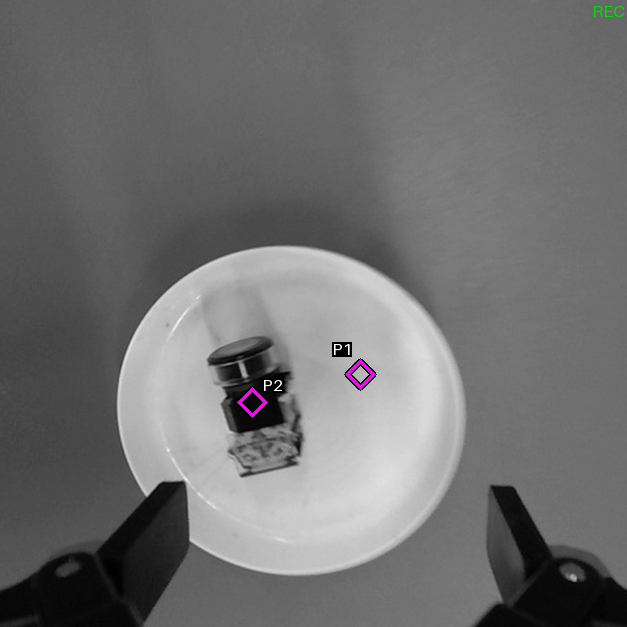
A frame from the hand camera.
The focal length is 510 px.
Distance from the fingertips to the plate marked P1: 12.2 cm.
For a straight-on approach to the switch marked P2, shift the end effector 5.0 cm to the left and 0.4 cm up.
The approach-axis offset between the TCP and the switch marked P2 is 9.3 cm.
